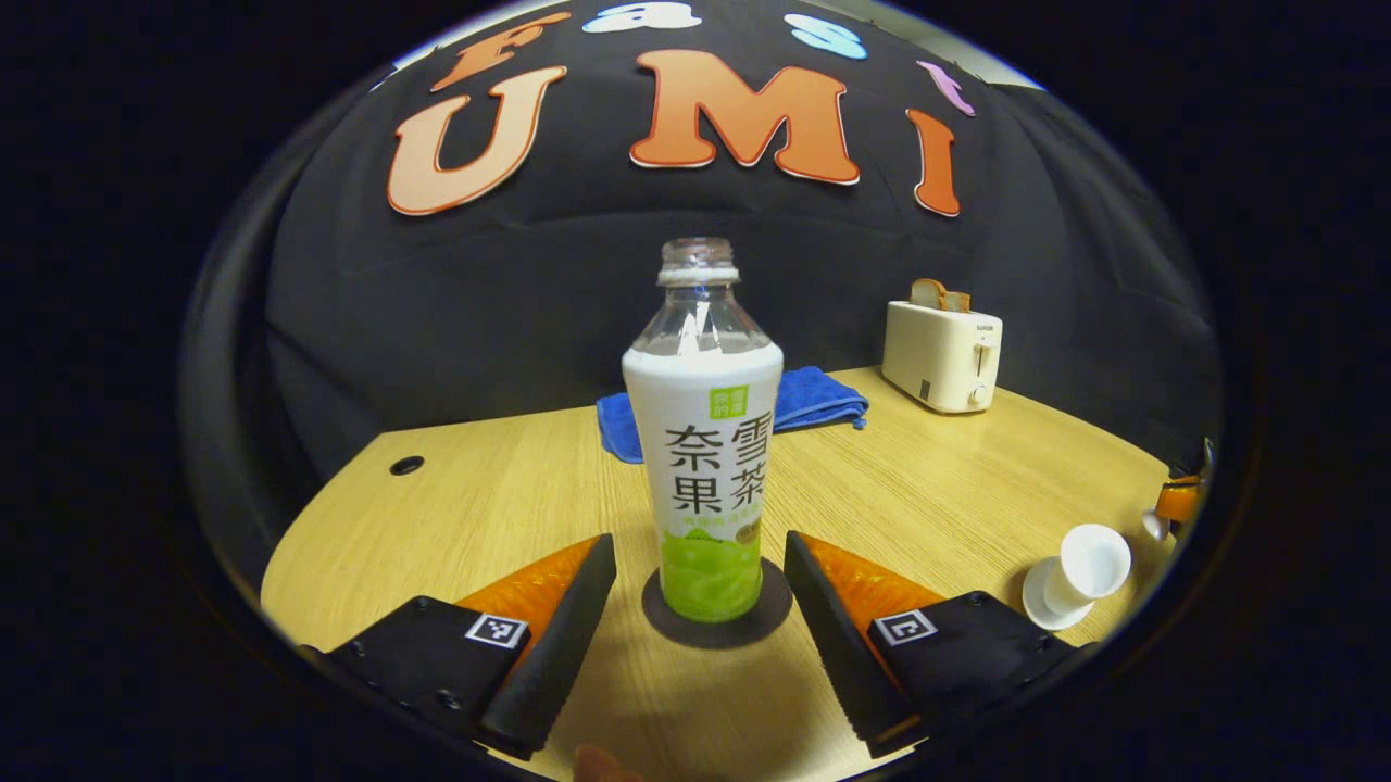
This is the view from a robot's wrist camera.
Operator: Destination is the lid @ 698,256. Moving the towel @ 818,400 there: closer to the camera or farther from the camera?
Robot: closer
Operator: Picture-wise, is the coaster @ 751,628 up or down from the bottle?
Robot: down
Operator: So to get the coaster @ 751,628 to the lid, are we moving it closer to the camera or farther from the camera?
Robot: closer
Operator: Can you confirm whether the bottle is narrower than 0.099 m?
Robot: yes
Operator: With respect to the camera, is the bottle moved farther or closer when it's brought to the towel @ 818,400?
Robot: farther
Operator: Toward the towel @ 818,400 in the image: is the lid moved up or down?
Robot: down
